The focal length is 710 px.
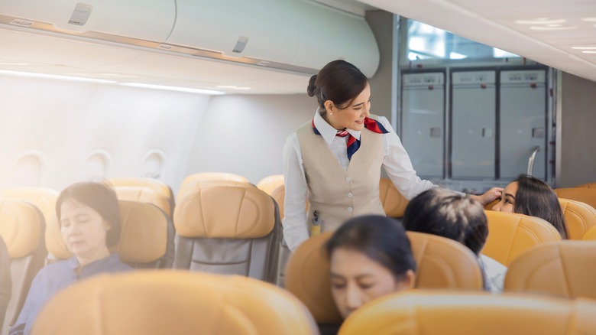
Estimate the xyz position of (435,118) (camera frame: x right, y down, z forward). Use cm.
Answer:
(175, -62, 905)

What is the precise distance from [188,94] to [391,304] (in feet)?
26.6

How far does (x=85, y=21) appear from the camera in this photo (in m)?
4.00

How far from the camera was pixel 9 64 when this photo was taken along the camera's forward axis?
5105 millimetres

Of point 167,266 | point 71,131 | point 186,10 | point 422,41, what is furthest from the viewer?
point 422,41

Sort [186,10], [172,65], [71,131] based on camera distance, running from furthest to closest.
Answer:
[71,131] → [172,65] → [186,10]

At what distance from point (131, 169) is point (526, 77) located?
490 cm

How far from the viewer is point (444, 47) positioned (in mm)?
8891

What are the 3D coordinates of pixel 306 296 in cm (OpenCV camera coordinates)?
(3, 37, 203)

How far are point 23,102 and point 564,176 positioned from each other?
5.98 meters

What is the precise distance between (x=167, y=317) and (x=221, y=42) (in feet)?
13.1

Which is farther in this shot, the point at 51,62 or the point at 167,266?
the point at 51,62

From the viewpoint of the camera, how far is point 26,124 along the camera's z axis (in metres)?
6.54

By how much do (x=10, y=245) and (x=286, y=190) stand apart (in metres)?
1.47

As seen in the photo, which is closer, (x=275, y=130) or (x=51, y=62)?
(x=51, y=62)

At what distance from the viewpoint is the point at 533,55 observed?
568 cm

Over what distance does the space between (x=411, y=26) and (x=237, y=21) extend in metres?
3.99

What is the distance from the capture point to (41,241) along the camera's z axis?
11.9 feet

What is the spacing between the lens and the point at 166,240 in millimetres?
3338

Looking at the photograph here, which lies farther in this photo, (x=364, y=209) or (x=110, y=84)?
(x=110, y=84)

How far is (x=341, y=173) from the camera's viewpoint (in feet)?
11.3

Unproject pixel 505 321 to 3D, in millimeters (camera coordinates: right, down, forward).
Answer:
(371, 275, 1268)

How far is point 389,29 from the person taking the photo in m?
8.00
